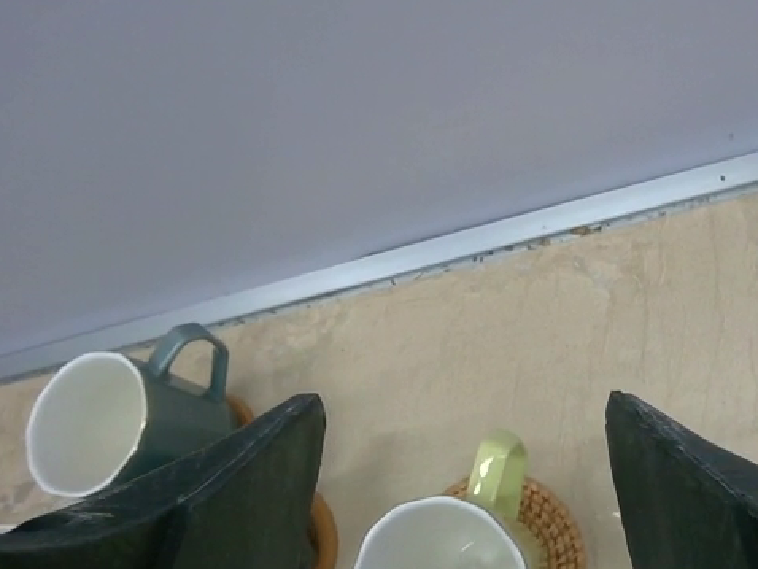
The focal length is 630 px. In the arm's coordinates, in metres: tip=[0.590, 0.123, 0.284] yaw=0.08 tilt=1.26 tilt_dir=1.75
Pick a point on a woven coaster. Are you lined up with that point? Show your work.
Woven coaster: pixel (544, 514)
Spot straight below the gripper: (588, 508)
Offset right in the image ≈ -0.026 m
Offset up in the image ≈ -0.003 m
Image right, in the arm's axes = (cos(yaw), sin(yaw)) = (cos(0.08), sin(0.08)) = (0.997, 0.080)
Image up, in the arm's axes = (-sin(yaw), cos(yaw)) = (-0.080, 0.997)
Move = offset right · image right + offset up · image up = -0.026 · (0.997, 0.080) + (-0.003) · (-0.080, 0.997) = (-0.026, -0.005) m
New position = tip + move = (0.590, 0.123) + (-0.026, -0.005) = (0.564, 0.118) m
Length of the move = √((-0.026)² + (-0.005)²) = 0.026 m
Lined up (within 0.02 m)? 0.026 ≥ 0.02, so no
